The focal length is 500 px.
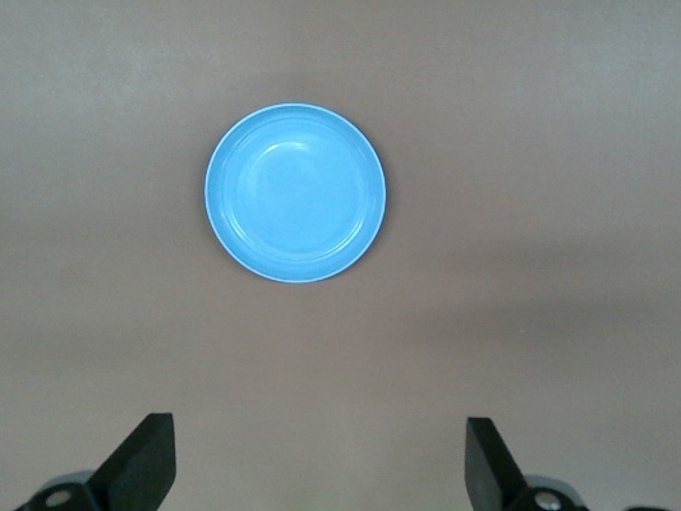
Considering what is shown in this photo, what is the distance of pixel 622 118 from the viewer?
55.3 cm

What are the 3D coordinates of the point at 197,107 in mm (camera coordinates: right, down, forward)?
(-158, -163, 548)

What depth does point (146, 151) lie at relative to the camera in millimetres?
558

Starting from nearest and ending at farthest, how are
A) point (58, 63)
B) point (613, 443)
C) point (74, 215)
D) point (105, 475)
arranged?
point (105, 475) < point (58, 63) < point (74, 215) < point (613, 443)

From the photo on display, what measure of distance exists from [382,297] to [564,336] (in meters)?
0.237

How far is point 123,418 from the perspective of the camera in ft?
2.079

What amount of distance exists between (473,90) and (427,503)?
21.18 inches

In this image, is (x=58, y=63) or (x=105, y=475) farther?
(x=58, y=63)

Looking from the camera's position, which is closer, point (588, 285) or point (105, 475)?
point (105, 475)

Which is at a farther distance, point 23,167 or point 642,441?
point 642,441

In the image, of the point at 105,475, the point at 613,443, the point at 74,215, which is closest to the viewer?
the point at 105,475

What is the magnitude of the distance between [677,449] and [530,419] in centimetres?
21.4

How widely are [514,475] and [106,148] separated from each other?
22.17 inches

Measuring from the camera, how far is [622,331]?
0.614 meters

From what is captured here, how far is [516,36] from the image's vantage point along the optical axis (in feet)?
1.746

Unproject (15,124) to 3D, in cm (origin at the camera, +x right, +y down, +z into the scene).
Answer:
(-35.8, -14.5, 55.1)

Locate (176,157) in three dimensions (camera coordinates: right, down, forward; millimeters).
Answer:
(-184, -110, 560)

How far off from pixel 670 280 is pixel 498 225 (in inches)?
9.18

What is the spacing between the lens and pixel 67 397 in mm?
626

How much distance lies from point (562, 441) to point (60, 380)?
2.127ft

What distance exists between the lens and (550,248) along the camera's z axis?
588 millimetres

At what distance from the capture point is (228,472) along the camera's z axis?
65.3 cm

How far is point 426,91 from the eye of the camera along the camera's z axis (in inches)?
21.47
